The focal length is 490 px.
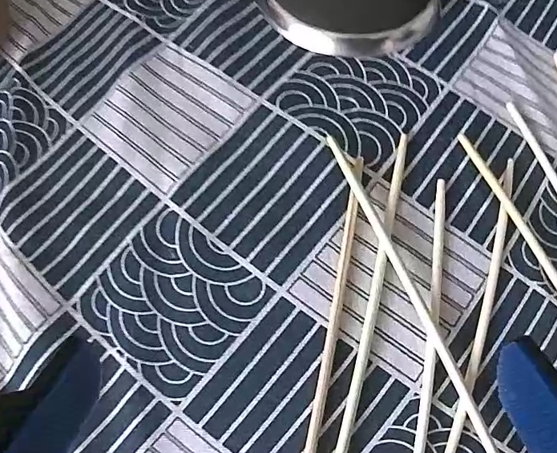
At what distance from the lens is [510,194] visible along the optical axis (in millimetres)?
235

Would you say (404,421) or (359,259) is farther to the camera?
(359,259)

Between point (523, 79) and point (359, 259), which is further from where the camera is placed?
point (523, 79)

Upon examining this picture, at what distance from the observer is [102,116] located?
0.263 metres

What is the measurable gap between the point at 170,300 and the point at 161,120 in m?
0.099

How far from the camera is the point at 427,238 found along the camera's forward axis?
0.232 meters

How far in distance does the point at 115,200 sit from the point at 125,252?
0.030m

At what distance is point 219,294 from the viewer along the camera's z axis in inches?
8.95

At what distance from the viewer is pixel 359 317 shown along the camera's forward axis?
0.724ft

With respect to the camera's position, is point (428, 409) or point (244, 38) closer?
point (428, 409)

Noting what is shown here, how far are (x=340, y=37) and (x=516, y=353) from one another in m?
0.214

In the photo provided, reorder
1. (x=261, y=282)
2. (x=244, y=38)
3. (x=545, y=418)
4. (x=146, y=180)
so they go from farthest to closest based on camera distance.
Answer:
(x=244, y=38), (x=146, y=180), (x=261, y=282), (x=545, y=418)

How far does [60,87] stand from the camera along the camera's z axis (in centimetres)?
27.2

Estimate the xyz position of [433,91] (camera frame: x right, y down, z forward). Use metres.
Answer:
(0.087, -0.075, 0.260)

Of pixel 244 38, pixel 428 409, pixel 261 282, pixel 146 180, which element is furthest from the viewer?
pixel 244 38

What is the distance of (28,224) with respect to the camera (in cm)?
24.2

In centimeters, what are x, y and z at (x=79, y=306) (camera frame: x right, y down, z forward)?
(-9.8, 4.0, 22.8)

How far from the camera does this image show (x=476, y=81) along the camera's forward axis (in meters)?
0.261

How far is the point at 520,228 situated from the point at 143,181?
0.631 ft

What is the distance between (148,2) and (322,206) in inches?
7.10

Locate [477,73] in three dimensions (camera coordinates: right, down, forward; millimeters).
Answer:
(116, -89, 263)

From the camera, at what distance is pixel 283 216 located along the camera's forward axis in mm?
239

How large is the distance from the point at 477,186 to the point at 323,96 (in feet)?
0.313
